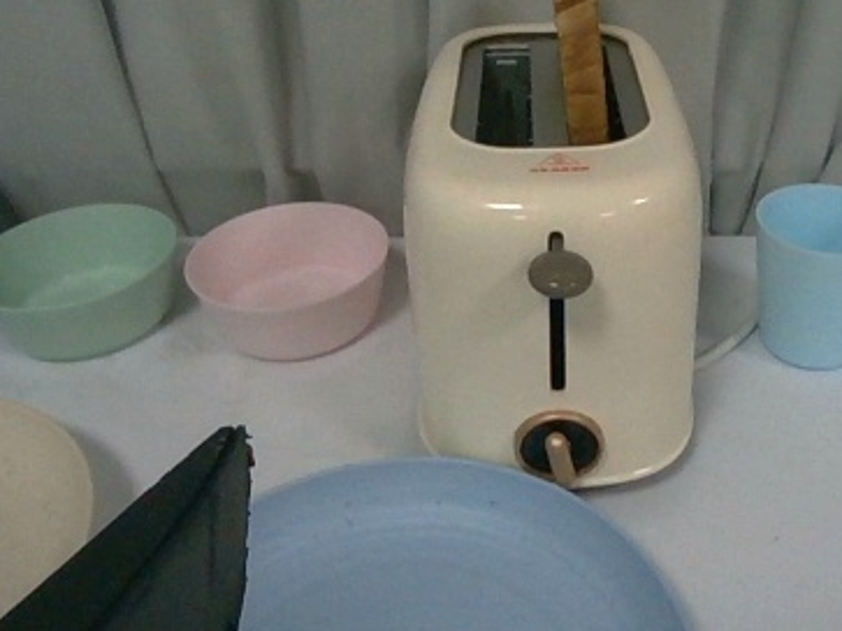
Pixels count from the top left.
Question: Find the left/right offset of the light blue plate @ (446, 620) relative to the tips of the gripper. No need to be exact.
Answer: 4 centimeters to the left

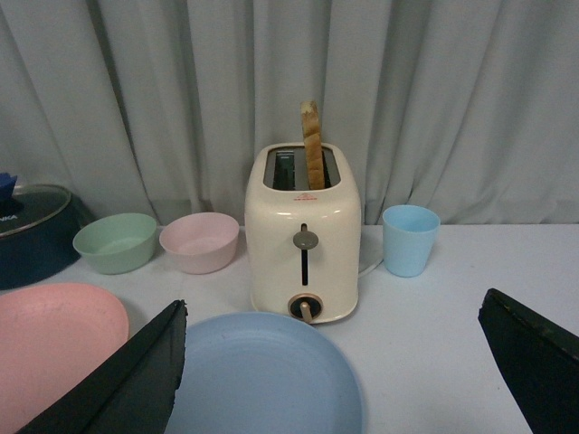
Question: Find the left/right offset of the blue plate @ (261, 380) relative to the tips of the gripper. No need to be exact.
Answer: 4 centimeters to the left

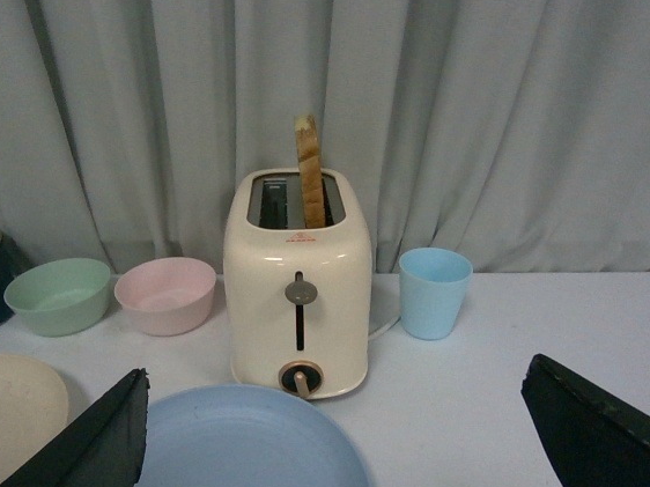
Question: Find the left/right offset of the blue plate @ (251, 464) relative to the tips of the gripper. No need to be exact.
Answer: 3 centimeters to the left

